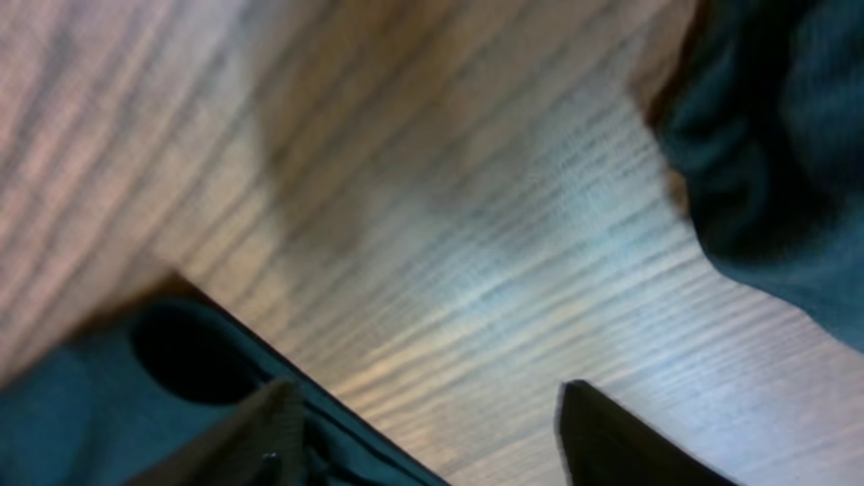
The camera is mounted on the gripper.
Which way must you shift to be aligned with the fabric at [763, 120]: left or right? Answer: right
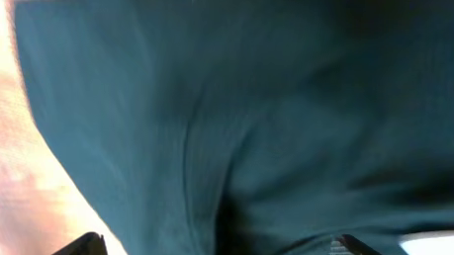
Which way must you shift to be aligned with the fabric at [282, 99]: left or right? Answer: right
